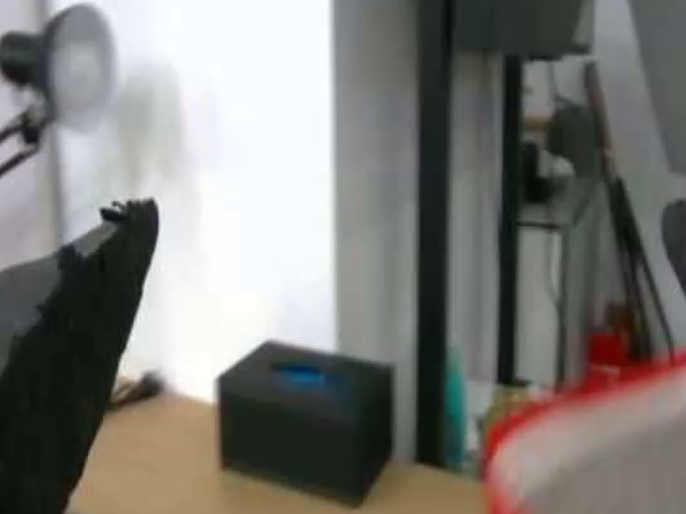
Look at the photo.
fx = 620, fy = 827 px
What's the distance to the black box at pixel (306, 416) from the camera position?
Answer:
73.4 cm
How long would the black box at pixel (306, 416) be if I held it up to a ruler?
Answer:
22.2 cm
